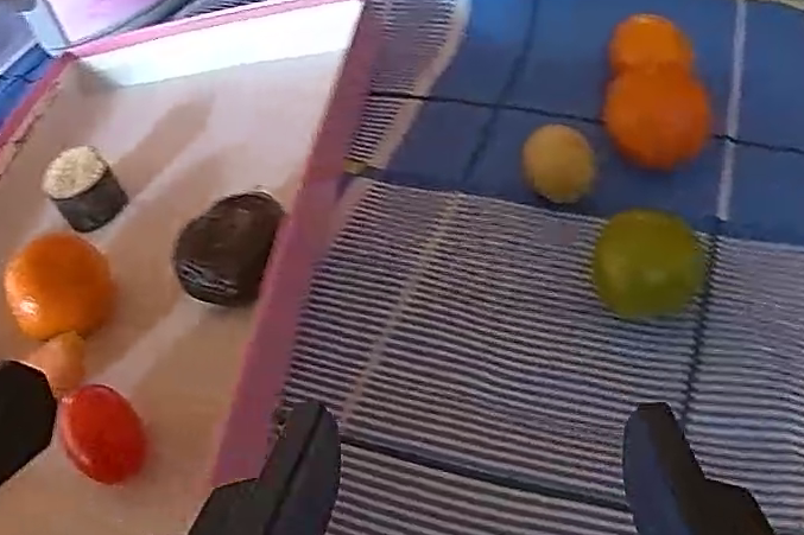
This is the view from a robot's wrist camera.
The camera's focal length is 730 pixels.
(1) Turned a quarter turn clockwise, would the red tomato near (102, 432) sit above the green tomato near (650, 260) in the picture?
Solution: Yes.
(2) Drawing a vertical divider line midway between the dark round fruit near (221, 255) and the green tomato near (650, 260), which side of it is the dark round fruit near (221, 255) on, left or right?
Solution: Left.
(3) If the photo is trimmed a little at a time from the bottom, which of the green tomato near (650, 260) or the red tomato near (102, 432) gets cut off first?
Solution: The red tomato.
